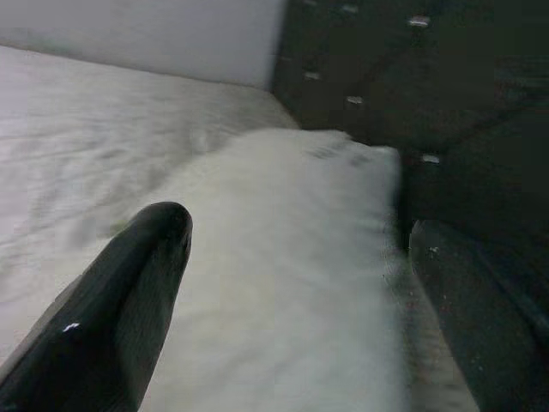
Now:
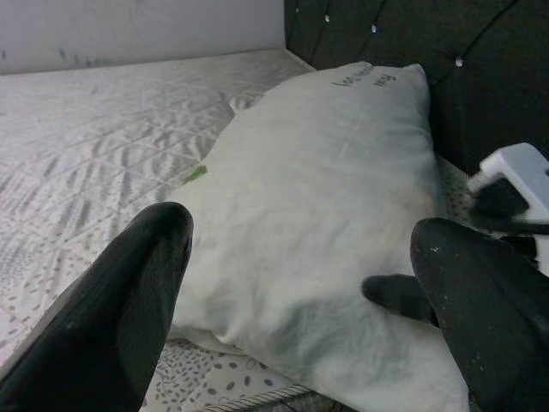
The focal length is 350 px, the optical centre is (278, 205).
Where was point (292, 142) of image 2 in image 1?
[247, 219]
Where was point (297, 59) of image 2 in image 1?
[278, 106]
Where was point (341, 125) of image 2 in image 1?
[307, 209]
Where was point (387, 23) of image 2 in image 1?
[370, 99]
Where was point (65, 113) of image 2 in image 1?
[2, 98]
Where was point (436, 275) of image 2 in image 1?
on the gripper
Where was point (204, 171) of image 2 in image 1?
hidden
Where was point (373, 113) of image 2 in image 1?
[343, 201]
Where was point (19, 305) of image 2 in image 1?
out of view
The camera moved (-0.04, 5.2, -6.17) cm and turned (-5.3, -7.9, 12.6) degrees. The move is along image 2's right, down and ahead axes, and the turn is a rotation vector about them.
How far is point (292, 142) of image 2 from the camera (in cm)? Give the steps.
In image 1: (247, 219)
Lens distortion: small
With the camera's turn undone = (247, 219) rotated by (5.3, 7.9, -12.6) degrees = (295, 188)
Shift in y = 188 − 142 = 46 px
Pixels from centre = 188 − 205 = -17 px
Depth = (focal length × move down − pixels from centre × move ahead) ÷ shift = (350 × 5.2 − (-17) × (-6.17)) ÷ 46 = (1820 − 104.89) ÷ 46 = 1715.11 ÷ 46 = 37.3 cm
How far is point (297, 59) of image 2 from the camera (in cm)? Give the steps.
In image 1: (278, 106)
Lens distortion: small
With the camera's turn undone = (278, 106) rotated by (5.3, 7.9, -12.6) degrees = (301, 67)
Shift in y = 67 − 59 = 8 px, too small to triangulate
Depth by eye ≈ 126.0 cm
